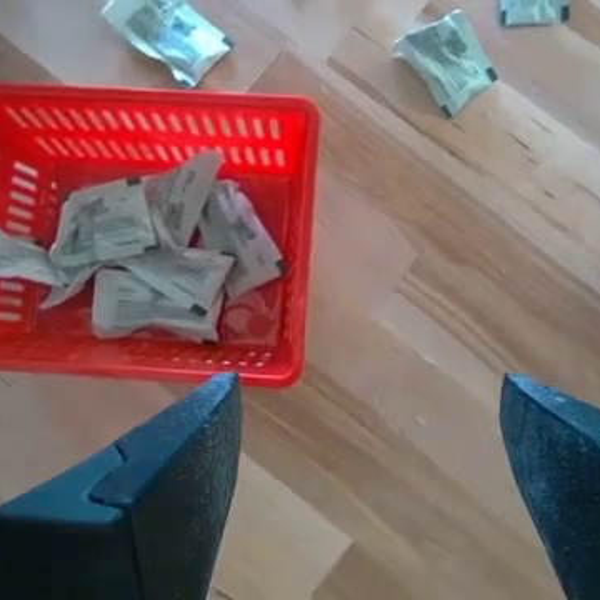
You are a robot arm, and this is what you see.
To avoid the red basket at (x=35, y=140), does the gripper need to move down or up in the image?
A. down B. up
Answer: A
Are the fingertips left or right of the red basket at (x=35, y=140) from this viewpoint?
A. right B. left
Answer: A
